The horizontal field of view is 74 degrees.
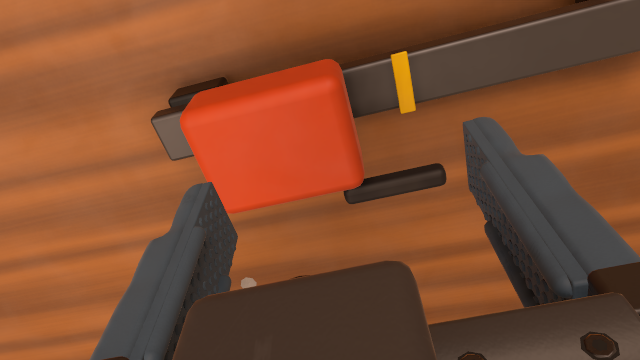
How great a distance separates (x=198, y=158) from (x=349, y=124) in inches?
3.33

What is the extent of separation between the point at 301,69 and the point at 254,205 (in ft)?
0.270

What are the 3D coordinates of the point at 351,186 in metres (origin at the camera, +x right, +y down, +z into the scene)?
(0.018, 0.004, 0.241)

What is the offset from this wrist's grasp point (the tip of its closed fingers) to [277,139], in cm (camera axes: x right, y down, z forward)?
(-3.0, -2.3, 6.6)

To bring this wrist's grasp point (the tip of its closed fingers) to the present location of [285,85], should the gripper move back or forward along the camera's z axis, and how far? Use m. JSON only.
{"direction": "forward", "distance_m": 0.057}

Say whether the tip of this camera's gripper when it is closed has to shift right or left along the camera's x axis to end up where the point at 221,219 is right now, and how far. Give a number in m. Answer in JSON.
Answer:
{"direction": "left", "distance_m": 0.044}

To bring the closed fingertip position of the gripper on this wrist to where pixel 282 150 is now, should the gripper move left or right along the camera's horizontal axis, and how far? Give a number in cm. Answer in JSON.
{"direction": "left", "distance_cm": 2.8}

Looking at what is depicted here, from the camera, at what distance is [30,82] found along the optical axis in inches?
12.35

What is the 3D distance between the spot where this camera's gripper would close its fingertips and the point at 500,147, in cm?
5.7

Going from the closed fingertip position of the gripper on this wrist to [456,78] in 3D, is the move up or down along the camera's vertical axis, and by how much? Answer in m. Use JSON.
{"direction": "up", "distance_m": 0.065}

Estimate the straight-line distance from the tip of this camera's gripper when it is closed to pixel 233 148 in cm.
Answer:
9.0

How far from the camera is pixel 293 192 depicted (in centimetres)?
24.3

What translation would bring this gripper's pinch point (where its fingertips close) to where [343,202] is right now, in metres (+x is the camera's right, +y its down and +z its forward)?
(0.013, 0.018, 0.211)

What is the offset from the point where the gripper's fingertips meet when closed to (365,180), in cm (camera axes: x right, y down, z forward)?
(1.9, -0.1, 9.1)

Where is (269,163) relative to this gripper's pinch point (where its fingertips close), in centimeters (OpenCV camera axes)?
(-3.5, -1.0, 7.4)

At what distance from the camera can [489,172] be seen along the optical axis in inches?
4.65

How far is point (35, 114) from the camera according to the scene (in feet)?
1.075

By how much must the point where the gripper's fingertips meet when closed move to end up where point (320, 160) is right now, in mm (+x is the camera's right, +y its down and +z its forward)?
(-7, -12, 73)

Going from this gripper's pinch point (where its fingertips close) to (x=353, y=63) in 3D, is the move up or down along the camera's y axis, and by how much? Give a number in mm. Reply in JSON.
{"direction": "up", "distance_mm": 76}

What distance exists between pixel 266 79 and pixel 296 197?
68 millimetres
